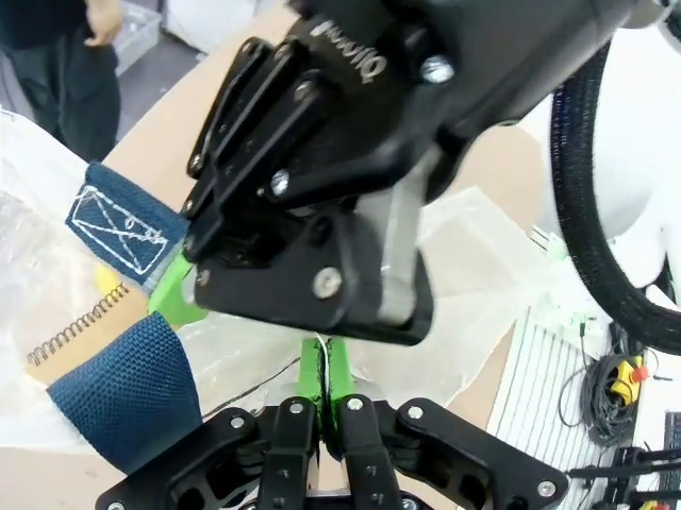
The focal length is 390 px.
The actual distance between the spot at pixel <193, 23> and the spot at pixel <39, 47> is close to 121.7 cm.
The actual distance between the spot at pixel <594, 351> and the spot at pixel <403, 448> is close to 86.7 cm.
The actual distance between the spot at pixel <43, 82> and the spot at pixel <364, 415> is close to 90.8 cm.
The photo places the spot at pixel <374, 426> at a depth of 9.5 cm.
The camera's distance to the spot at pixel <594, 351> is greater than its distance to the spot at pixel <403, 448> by 63.7 cm.
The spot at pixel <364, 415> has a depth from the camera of 10.0 cm.
